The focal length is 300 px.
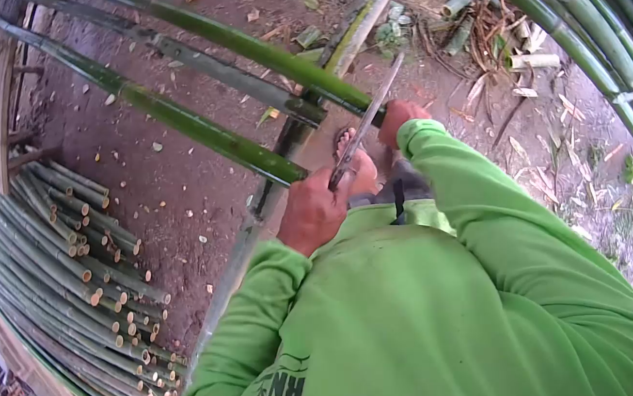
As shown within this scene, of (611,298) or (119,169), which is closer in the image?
(611,298)

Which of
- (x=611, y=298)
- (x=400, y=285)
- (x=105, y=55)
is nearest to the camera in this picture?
(x=611, y=298)

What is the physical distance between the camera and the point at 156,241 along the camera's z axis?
4.641 ft

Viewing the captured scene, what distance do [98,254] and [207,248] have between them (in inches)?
25.10

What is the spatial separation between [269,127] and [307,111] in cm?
68.9

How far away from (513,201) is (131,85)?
2.497ft

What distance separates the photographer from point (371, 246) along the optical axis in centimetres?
33.1

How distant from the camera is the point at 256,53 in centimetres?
50.3

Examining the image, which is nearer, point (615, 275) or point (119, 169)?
point (615, 275)

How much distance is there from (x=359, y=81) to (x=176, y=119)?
77.0 centimetres

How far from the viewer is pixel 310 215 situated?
35.4 cm

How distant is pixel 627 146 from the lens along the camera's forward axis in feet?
3.27

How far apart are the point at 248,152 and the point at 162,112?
9.23 inches

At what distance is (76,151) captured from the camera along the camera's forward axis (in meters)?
1.36

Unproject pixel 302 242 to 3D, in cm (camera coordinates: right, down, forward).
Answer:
(-1.7, 5.2, 35.1)

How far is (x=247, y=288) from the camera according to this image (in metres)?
0.35

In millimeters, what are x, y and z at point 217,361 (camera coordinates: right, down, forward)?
(-118, 187, 294)

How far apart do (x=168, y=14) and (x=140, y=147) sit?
100.4 cm

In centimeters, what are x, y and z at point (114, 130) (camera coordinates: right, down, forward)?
(-107.9, -34.3, 129.2)

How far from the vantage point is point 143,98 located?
1.873 feet

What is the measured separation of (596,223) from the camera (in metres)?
1.15

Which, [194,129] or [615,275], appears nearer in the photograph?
[615,275]

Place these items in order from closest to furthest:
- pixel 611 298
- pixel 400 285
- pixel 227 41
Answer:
1. pixel 611 298
2. pixel 400 285
3. pixel 227 41
